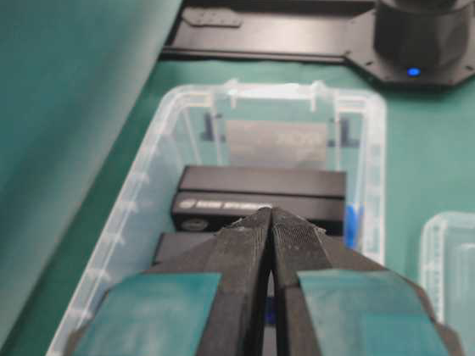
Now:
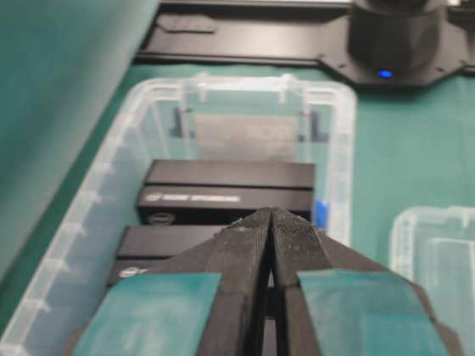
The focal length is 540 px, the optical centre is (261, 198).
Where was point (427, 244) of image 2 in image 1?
[457, 250]
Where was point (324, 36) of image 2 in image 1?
[350, 32]
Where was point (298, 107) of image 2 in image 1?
[329, 114]
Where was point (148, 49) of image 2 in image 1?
[174, 44]
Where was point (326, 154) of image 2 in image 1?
[357, 160]
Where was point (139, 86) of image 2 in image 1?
[170, 93]
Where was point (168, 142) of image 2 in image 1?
[200, 149]
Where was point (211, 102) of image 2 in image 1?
[242, 109]
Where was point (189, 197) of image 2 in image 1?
[222, 205]
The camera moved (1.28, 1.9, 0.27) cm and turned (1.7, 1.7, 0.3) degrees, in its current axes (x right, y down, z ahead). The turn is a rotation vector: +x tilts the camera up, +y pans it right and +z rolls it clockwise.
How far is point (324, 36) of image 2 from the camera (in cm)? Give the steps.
In image 1: (350, 32)
Lens distortion: small
With the camera's turn undone = (350, 32) rotated by (-1.7, -1.7, -0.3) degrees = (332, 50)
Disparity in y = 50 - 36 = 14 px
Pixels from centre = 50 - 198 = -148 px
Depth = (focal length * move down - pixels from centre * move ahead) / disparity = (540 * 1.9 - (-148) * 0.27) / 14 = (1026 - (-39.96)) / 14 = 1065.96 / 14 = 76.1 cm
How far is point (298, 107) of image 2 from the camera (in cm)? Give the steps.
In image 1: (329, 114)
Lens distortion: small
With the camera's turn undone = (329, 114) rotated by (-1.7, -1.7, -0.3) degrees = (312, 130)
Disparity in y = 130 - 107 = 23 px
Pixels from centre = 130 - 198 = -68 px
Depth = (focal length * move down - pixels from centre * move ahead) / disparity = (540 * 1.9 - (-68) * 0.27) / 23 = (1026 - (-18.36)) / 23 = 1044.36 / 23 = 45.4 cm
